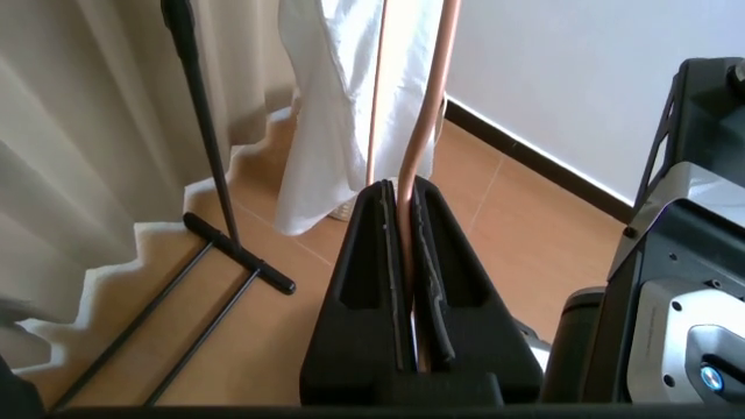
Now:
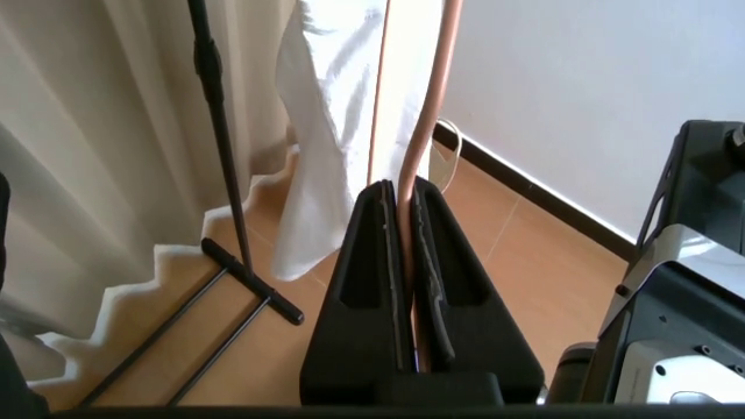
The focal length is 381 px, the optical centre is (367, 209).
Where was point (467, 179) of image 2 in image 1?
[451, 140]
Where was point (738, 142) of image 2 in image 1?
[740, 77]
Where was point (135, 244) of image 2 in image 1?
[114, 224]
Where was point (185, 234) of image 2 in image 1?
[166, 210]
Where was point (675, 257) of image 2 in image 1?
[685, 195]
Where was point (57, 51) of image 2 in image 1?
out of view
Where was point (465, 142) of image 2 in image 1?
[449, 103]
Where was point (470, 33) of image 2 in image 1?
out of view
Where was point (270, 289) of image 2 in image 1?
[259, 260]
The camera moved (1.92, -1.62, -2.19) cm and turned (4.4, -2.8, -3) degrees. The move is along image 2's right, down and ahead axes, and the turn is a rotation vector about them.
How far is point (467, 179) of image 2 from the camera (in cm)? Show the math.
In image 1: (451, 140)
Lens distortion: small
Corrected for the turn = (451, 140) rotated by (-4.4, 2.8, 3) degrees = (473, 174)
Shift in x = 473 - 467 = 6 px, too small to triangulate
Depth by eye ~ 159.2 cm
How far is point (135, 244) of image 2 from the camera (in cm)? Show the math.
In image 1: (114, 224)
Lens distortion: small
Corrected for the turn = (114, 224) rotated by (-4.4, 2.8, 3) degrees = (138, 240)
Shift in y = 240 - 244 = -4 px, too small to triangulate
Depth by eye ~ 97.6 cm
